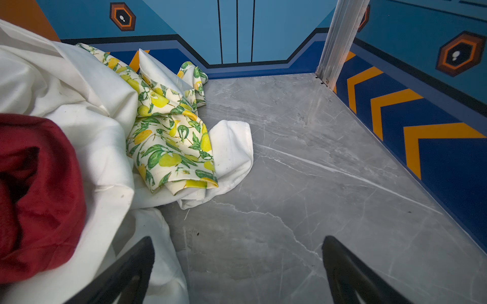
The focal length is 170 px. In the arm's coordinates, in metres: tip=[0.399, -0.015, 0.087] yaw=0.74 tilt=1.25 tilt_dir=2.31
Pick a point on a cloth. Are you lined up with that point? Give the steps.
Cloth: pixel (87, 87)
Where the gripper would land if lowered straight down: (237, 275)
Error right in the picture ≈ -0.165 m
Error up in the picture ≈ 0.150 m
Picture right, in the arm's axes = (cos(yaw), sin(yaw)) = (cos(0.74), sin(0.74)) = (0.738, 0.674)
Picture up, in the arm's axes = (-sin(yaw), cos(yaw)) = (-0.674, 0.738)
Move = error right × picture right + error up × picture up = -0.165 × (0.738, 0.674) + 0.150 × (-0.674, 0.738) = (-0.223, -0.001) m
Target = tip + move = (0.399, -0.015) + (-0.223, -0.001) = (0.176, -0.016) m
Length of the move = √((-0.223)² + (-0.001)²) = 0.223 m
Lined up (within 0.02 m)? 0.223 ≥ 0.02, so no
